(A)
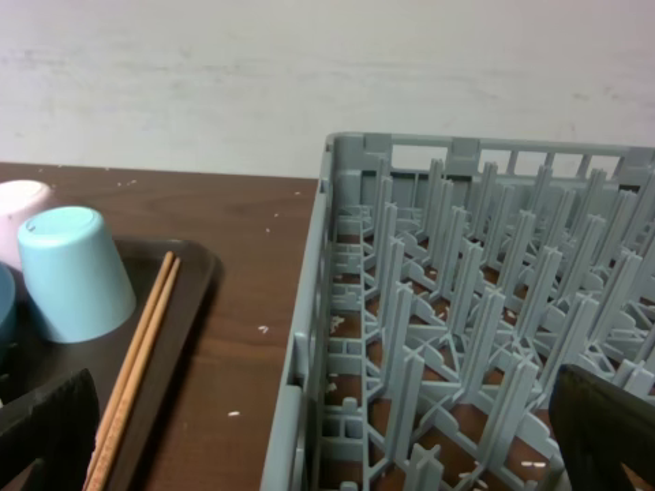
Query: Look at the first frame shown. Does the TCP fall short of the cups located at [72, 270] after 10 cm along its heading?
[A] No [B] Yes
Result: B
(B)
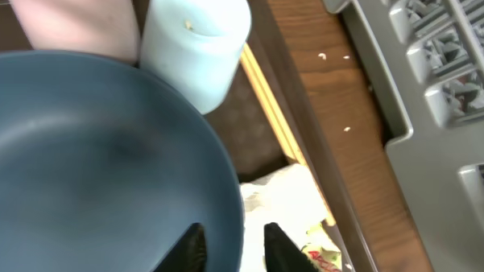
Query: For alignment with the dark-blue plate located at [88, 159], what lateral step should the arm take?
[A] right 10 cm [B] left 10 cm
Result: B
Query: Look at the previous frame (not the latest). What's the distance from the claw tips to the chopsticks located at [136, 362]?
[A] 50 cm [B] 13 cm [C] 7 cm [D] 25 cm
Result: D
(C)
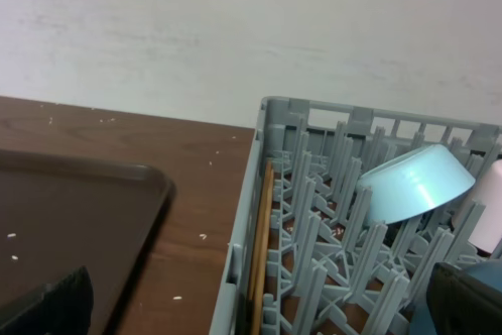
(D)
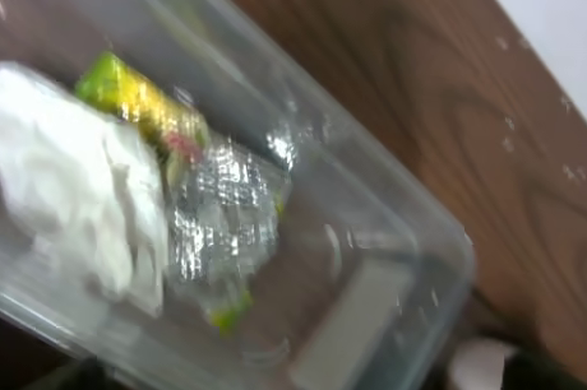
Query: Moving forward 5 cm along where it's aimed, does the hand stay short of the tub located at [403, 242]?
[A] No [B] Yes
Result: B
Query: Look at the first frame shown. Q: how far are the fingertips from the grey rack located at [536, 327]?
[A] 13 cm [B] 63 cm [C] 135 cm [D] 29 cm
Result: D
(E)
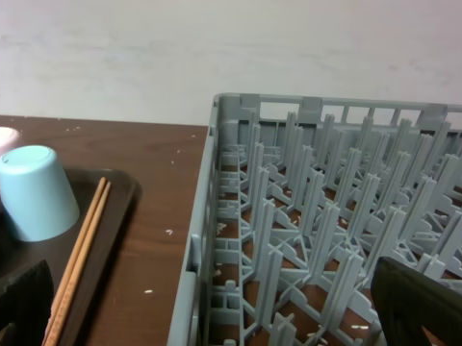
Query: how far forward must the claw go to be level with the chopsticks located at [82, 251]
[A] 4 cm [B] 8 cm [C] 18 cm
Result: C
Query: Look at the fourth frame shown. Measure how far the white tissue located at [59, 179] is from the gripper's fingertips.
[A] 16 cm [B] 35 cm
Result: A
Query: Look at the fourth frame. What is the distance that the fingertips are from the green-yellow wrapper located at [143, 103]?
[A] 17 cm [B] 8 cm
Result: A
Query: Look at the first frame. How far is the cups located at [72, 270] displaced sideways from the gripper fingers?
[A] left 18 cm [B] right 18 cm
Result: A
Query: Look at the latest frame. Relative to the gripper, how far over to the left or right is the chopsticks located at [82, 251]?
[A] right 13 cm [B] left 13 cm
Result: B
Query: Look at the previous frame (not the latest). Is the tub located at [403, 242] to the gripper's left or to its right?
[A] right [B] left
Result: A
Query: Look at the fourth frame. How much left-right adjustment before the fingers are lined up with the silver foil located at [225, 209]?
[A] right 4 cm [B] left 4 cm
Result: B
